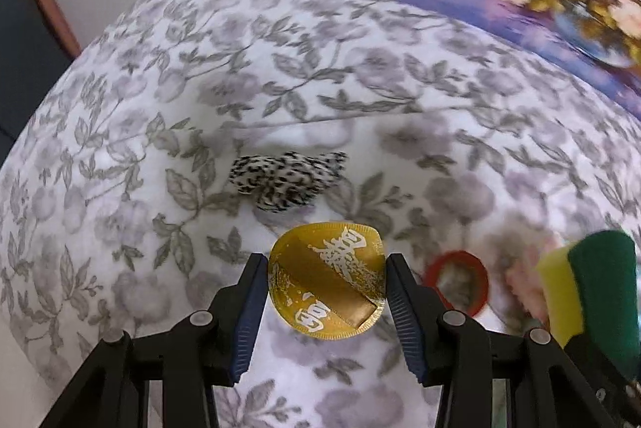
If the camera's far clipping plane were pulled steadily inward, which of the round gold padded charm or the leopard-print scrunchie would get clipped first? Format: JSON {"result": "the leopard-print scrunchie"}
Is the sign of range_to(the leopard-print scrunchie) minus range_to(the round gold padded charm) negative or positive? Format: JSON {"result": "positive"}
